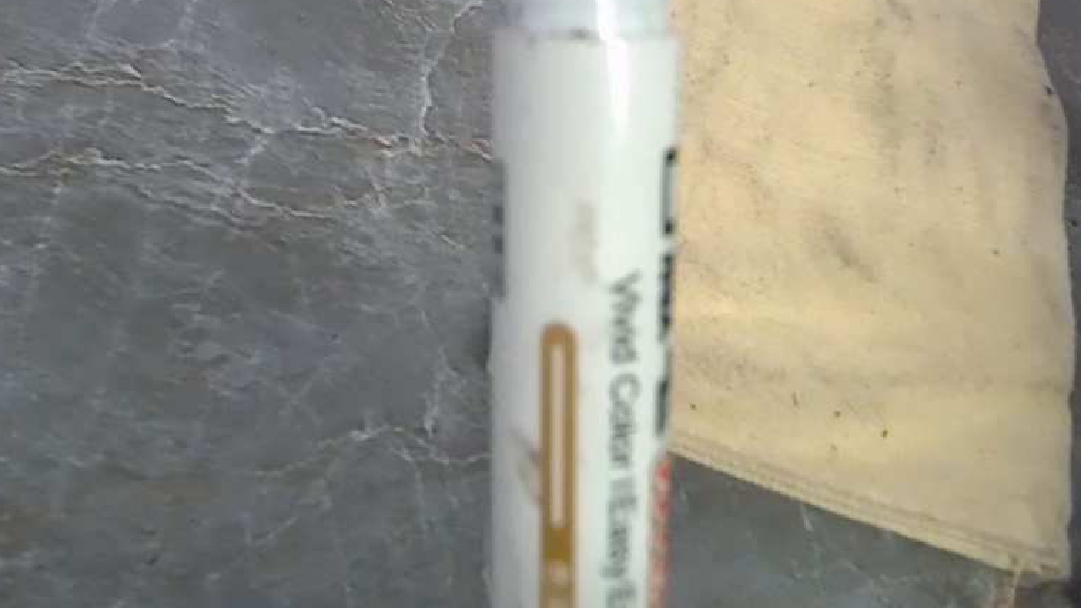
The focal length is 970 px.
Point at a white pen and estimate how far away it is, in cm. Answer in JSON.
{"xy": [581, 57], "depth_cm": 6.1}
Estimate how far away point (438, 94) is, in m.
0.22
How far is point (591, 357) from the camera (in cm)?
6.3
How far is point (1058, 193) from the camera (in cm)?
25.4
